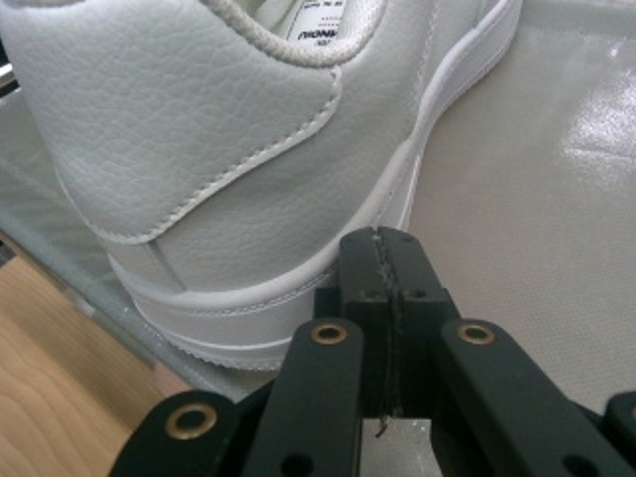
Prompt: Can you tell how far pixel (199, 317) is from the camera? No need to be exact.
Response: around 11 centimeters

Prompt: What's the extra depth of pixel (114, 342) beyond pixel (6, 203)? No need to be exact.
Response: around 17 centimeters

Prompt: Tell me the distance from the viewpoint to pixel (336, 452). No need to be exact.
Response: around 5 centimeters

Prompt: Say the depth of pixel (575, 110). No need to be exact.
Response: around 19 centimeters

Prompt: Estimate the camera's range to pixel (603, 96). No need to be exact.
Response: around 19 centimeters

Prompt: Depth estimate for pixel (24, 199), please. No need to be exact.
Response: around 19 centimeters

